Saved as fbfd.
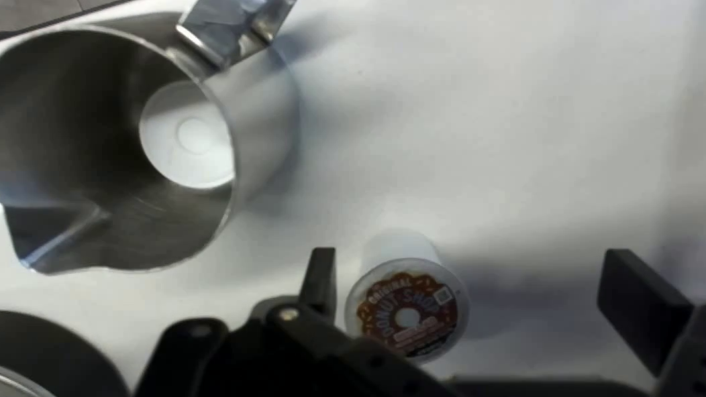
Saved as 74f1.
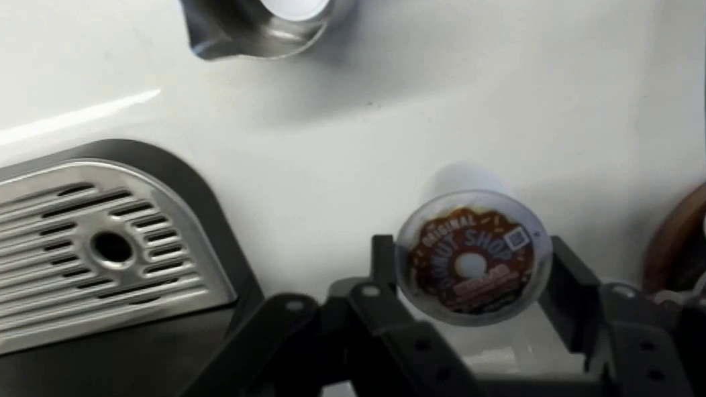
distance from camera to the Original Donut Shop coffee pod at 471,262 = 0.15 m
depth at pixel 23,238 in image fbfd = 0.13 m
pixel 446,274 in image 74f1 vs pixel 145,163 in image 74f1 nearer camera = Pixel 446,274 in image 74f1
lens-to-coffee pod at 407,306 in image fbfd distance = 0.19 m
